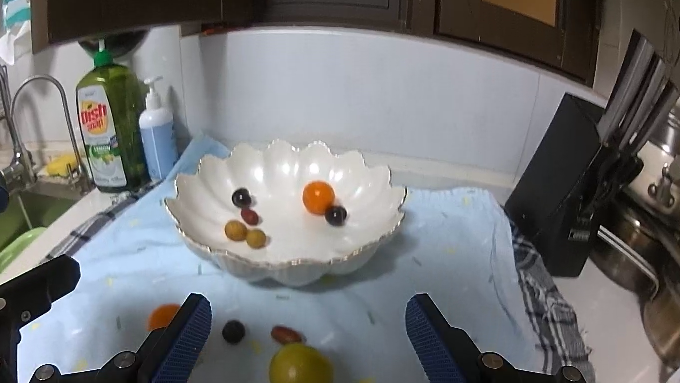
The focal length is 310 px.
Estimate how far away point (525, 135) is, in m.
0.414
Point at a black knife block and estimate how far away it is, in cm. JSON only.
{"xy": [568, 182], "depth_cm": 27.4}
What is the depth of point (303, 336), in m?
0.262
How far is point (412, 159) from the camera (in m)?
0.480
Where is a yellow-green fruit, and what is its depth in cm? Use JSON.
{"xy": [301, 372], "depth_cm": 19.3}
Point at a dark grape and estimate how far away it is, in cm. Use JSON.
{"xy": [233, 330], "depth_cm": 25.2}
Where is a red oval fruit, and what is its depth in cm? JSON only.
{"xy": [287, 334], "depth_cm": 25.4}
